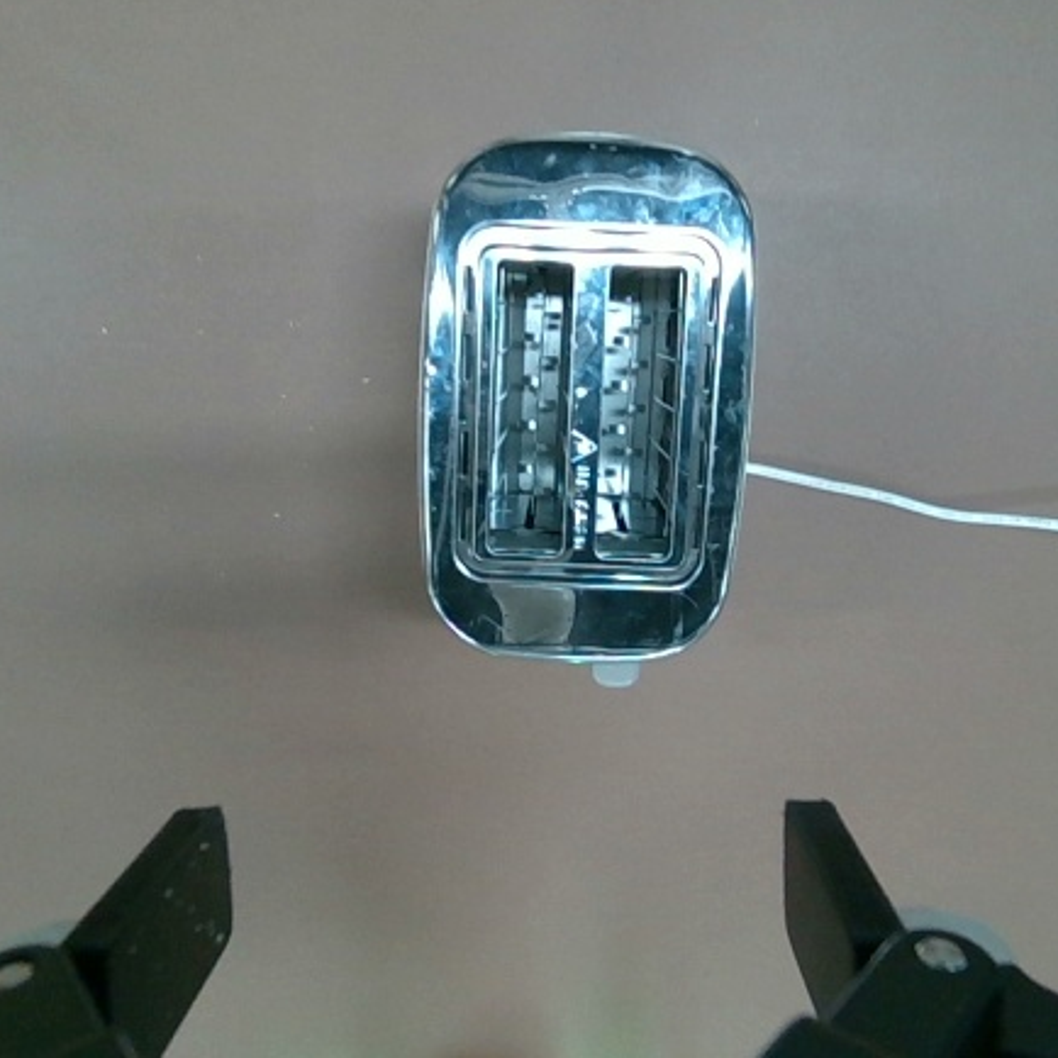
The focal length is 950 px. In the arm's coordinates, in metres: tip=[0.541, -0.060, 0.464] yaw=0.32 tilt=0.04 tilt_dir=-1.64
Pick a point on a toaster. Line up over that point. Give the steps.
Toaster: at (586, 437)
Going straight down, the gripper lands at: (551, 495)
Error right in the picture ≈ 0.019 m
Error up in the picture ≈ 0.034 m
Picture right, in the arm's axes = (cos(yaw), sin(yaw)) = (cos(0.32), sin(0.32)) = (0.949, 0.315)
Picture up, in the arm's axes = (-sin(yaw), cos(yaw)) = (-0.315, 0.949)
Move = error right × picture right + error up × picture up = 0.019 × (0.949, 0.315) + 0.034 × (-0.315, 0.949) = (0.007, 0.038) m
New position = tip + move = (0.541, -0.060) + (0.007, 0.038) = (0.548, -0.022) m
Length of the move = √(0.007² + 0.038²) = 0.039 m
Lined up to begin with (within 0.02 m)? 0.039 ≥ 0.02, so no
